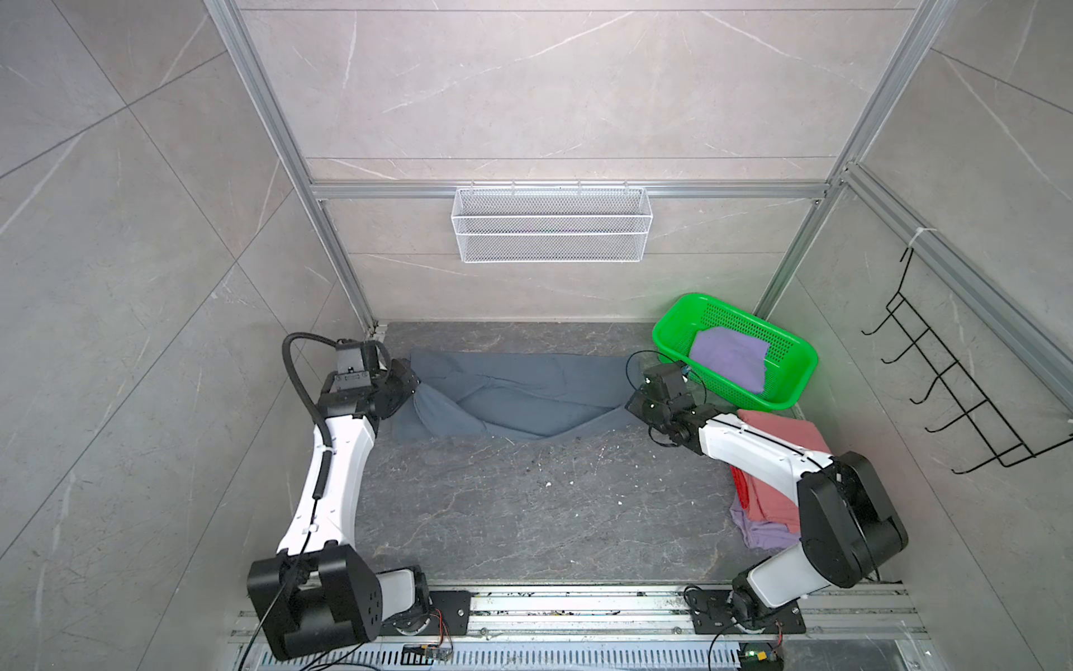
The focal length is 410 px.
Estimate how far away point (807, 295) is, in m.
1.061
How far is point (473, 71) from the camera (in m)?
0.762
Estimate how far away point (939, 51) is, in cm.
71.0
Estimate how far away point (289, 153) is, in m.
0.849
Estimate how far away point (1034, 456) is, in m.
0.562
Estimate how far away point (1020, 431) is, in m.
0.589
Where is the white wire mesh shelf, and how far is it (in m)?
(484, 231), 0.952 m
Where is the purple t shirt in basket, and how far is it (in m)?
(737, 360), 1.107 m
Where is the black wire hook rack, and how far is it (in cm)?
(1006, 449), 59.2 cm
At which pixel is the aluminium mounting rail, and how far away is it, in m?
(893, 612), 0.766 m
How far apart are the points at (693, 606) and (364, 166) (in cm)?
112.4
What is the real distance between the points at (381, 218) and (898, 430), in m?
1.218
